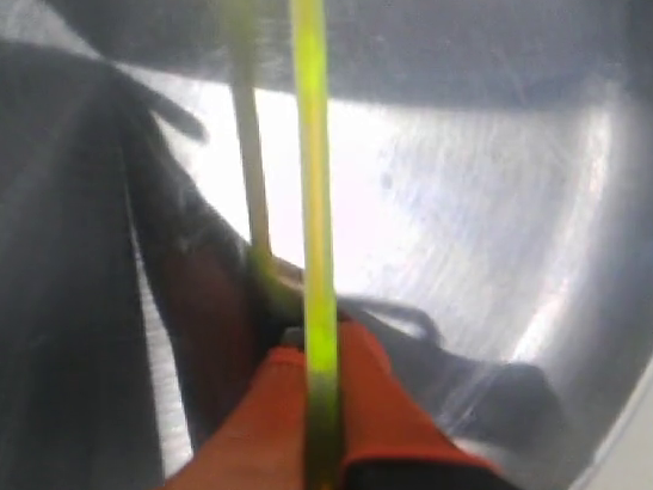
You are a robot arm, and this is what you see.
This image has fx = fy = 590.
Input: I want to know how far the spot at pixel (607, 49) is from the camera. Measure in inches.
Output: Around 5.1 in.
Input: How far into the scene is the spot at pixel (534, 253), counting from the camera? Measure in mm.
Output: Estimated at 133 mm.
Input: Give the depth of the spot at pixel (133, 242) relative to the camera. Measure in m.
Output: 0.114 m or so.
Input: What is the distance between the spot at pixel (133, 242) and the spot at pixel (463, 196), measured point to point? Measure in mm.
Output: It comes to 69 mm.
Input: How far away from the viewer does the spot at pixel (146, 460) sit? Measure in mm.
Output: It's about 121 mm away.
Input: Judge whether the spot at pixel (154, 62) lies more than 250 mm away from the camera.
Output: No.
